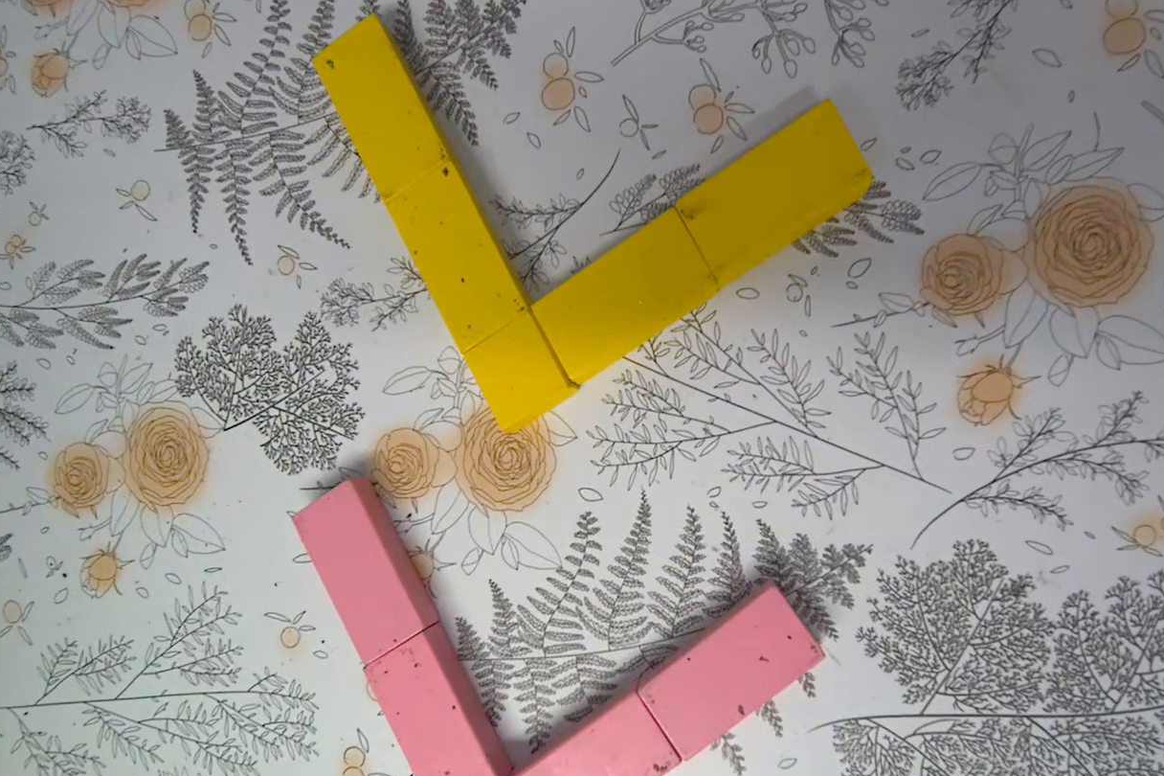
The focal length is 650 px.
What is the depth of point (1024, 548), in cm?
22.6
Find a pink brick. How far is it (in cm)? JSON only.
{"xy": [450, 743], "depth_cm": 24.1}
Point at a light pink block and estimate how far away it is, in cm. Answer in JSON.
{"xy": [348, 532], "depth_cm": 24.6}
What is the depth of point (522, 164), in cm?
25.2
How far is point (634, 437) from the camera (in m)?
0.25
